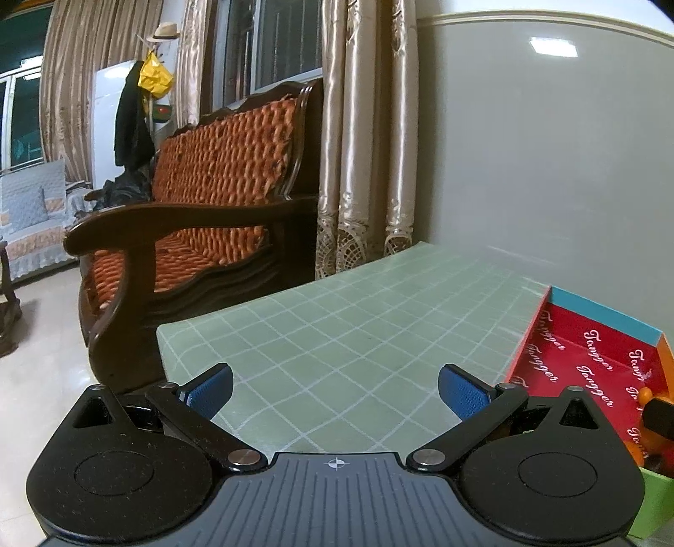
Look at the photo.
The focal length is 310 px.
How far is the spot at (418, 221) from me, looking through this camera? Somewhere near 71.0 centimeters.
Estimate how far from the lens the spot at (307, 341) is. Looks like 29.8 centimeters.
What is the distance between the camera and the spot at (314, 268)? The camera is 82.8 centimeters from the spot at (314, 268).
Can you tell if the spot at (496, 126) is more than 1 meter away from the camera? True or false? False.
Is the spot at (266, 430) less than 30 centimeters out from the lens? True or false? True.
